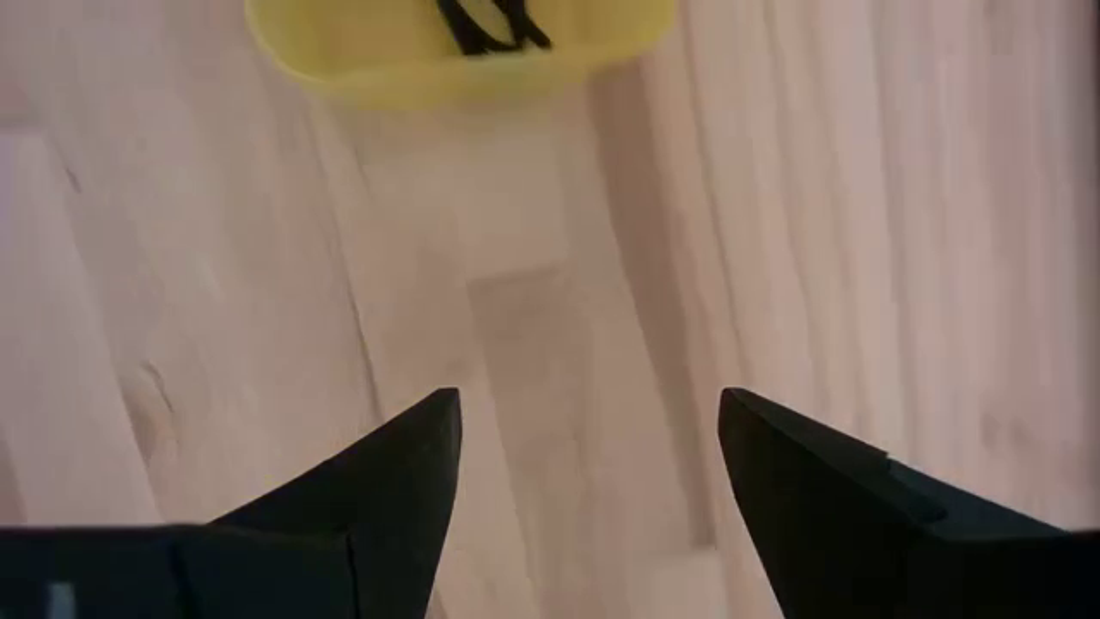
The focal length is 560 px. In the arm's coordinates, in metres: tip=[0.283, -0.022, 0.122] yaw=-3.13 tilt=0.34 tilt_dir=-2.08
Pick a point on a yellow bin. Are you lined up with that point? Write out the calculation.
Yellow bin: at (368, 50)
Where the gripper would land: (513, 335)
Error right in the picture ~ -0.059 m
Error up in the picture ~ 0.115 m
Picture right, in the arm's axes = (cos(yaw), sin(yaw)) = (cos(-3.13), sin(-3.13)) = (-1.000, -0.012)
Picture up, in the arm's axes = (-sin(yaw), cos(yaw)) = (0.012, -1.000)
Move = error right * picture right + error up * picture up = -0.059 * (-1.000, -0.012) + 0.115 * (0.012, -1.000) = (0.060, -0.114) m
Target = tip + move = (0.283, -0.022) + (0.060, -0.114) = (0.343, -0.136) m
Length of the move = sqrt(0.060**2 + (-0.114)**2) = 0.129 m
Lined up (within 0.02 m)? 0.129 >= 0.02, so no
